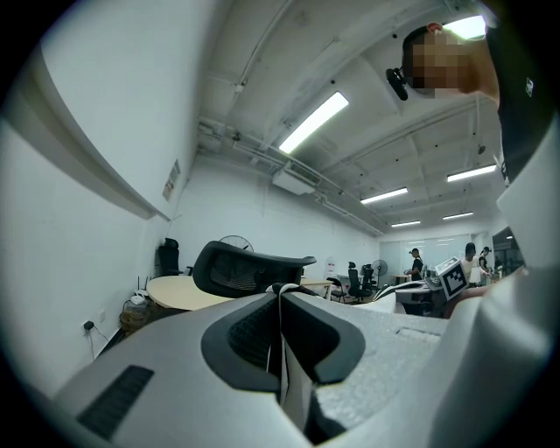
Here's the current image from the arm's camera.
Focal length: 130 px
[request] Distance of pixel (289, 180) from camera < 100 centimetres? Return a boolean.
[reply] False
[request] Distance of pixel (296, 155) from camera < 600 centimetres? Return a boolean.
[reply] True
[request] Distance of pixel (305, 182) from camera < 600 centimetres? Return a boolean.
[reply] True
[request] Distance of pixel (277, 125) from camera < 300 centimetres? Return a boolean.
[reply] True
[request] Distance of pixel (178, 218) from camera < 100 centimetres? Return a boolean.
[reply] False
[request] Distance of pixel (370, 179) from camera < 500 centimetres? Return a boolean.
[reply] True
[request] please estimate depth for pixel (326, 253)
Say it as you would aloud.
[reply] Four hundred nine centimetres.
[request] What's the length of the vector from pixel (305, 182) to pixel (296, 155)? Say it as you would aloud.
[reply] Seventy-three centimetres.
